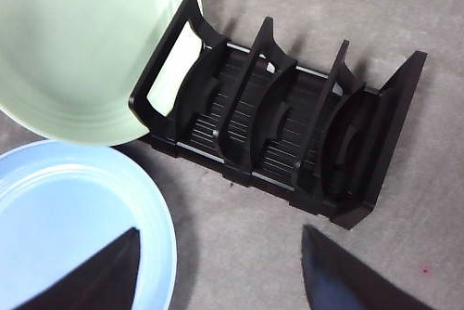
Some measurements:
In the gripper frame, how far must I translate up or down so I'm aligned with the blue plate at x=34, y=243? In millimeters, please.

down: 132

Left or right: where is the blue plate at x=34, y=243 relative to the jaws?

left

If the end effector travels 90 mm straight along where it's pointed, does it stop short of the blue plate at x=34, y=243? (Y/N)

Y.

